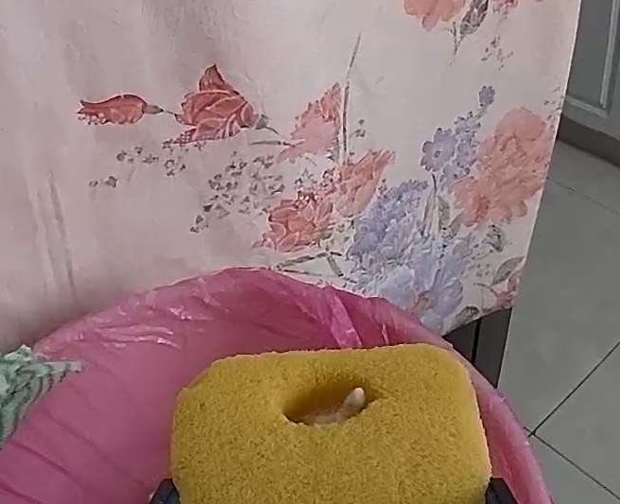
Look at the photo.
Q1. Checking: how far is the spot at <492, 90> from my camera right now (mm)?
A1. 452 mm or so.

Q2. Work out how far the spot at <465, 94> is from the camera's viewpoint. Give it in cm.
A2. The camera is 43 cm from the spot at <465, 94>.

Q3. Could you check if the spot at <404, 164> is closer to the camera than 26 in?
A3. Yes.

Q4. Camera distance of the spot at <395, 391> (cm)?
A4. I'd say 12 cm.

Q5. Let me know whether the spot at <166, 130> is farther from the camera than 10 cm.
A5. Yes.

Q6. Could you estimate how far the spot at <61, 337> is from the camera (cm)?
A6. Estimated at 24 cm.

